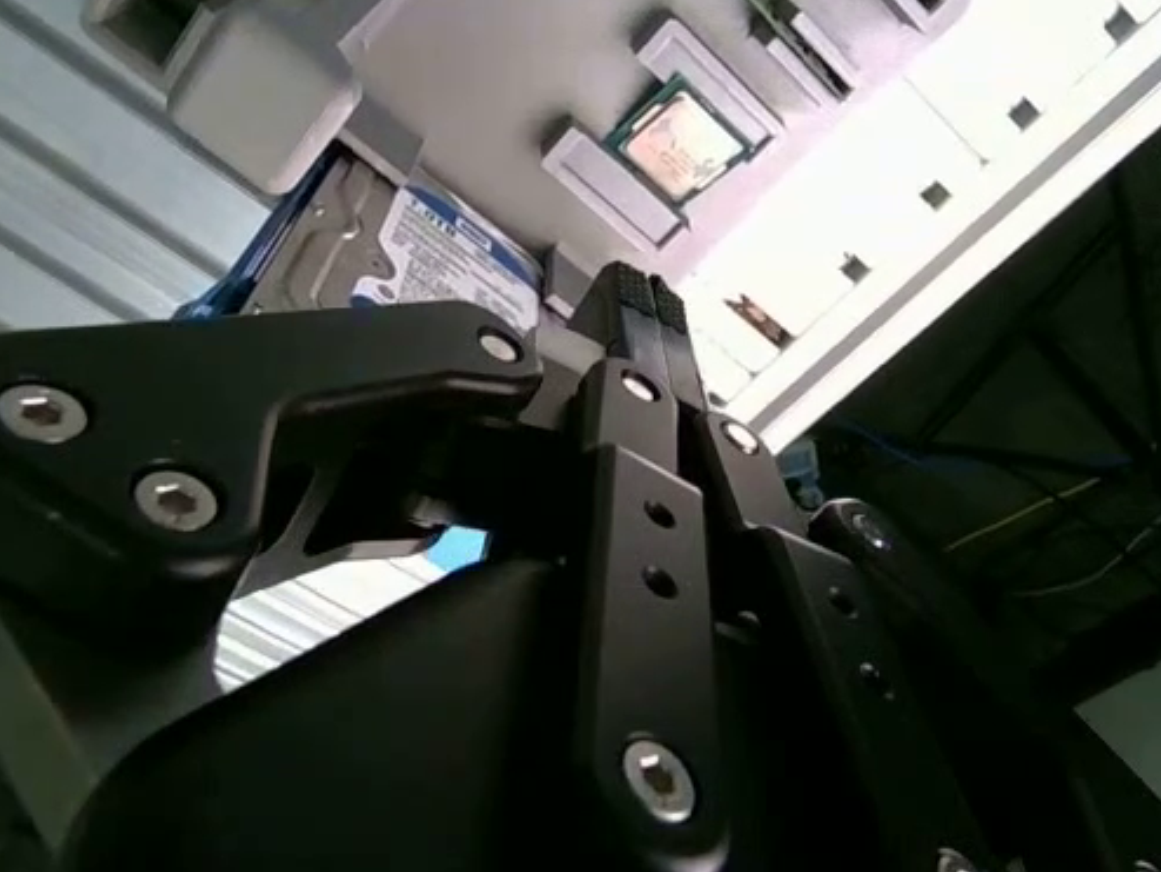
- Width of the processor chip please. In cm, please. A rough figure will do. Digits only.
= 4
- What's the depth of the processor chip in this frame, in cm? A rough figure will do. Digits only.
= 32
